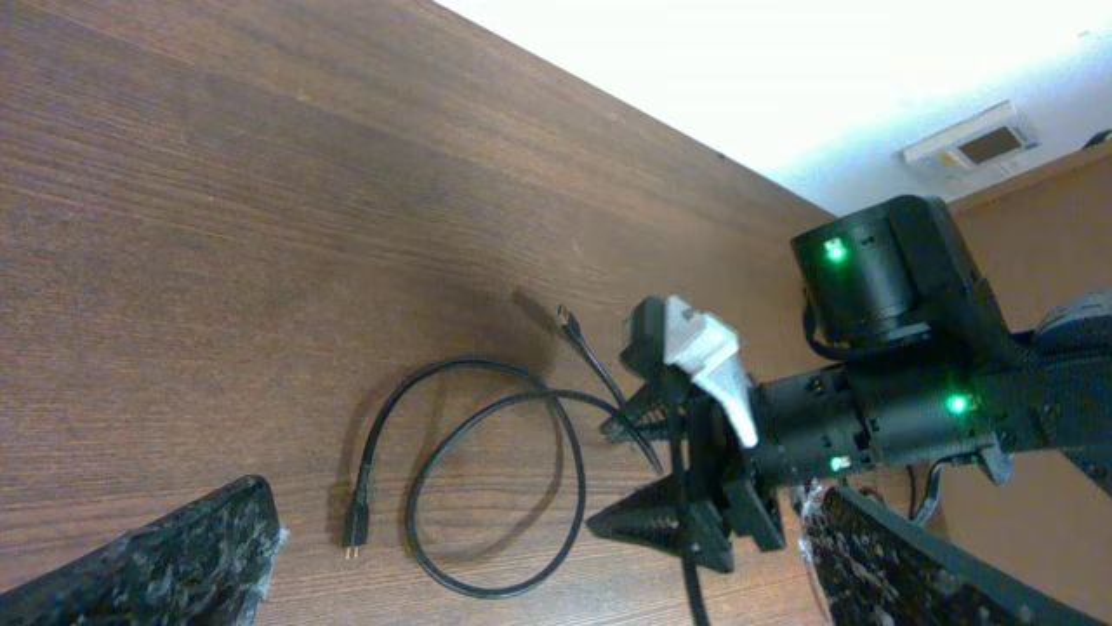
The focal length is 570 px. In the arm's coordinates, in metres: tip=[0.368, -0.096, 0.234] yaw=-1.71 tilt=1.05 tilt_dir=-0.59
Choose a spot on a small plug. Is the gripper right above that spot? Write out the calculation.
Small plug: at (357, 519)
Spot straight below the gripper: (245, 549)
Offset right in the picture ≈ 0.052 m
Offset up in the picture ≈ 0.017 m
Picture right, in the arm's axes = (cos(yaw), sin(yaw)) = (cos(-1.71), sin(-1.71)) = (-0.139, -0.990)
Picture up, in the arm's axes = (-sin(yaw), cos(yaw)) = (0.990, -0.139)
Move = offset right × picture right + offset up × picture up = 0.052 × (-0.139, -0.990) + 0.017 × (0.990, -0.139) = (0.010, -0.054) m
Target = tip + move = (0.368, -0.096) + (0.010, -0.054) = (0.378, -0.150) m
Distance to move = √(0.010² + (-0.054)²) = 0.055 m
Lined up (within 0.02 m)? 0.055 ≥ 0.02, so no
